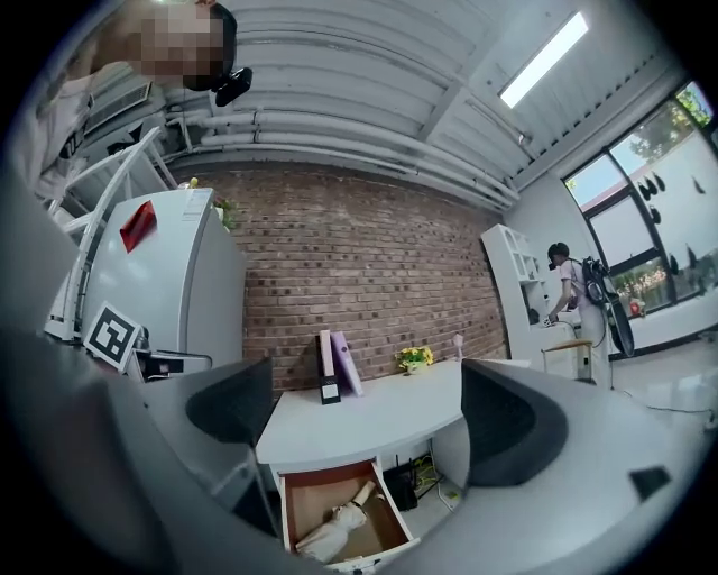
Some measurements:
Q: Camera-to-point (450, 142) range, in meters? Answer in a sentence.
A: The camera is separated from point (450, 142) by 1.62 m.
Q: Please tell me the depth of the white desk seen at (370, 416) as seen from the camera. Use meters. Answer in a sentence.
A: In this image, the depth of the white desk seen at (370, 416) is roughly 0.53 m.
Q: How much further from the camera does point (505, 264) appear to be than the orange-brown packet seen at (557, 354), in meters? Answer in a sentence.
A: This photo doesn't show any orange-brown packet.
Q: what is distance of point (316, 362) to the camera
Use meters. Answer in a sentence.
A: The z-distance from the camera to point (316, 362) is 0.95 m.
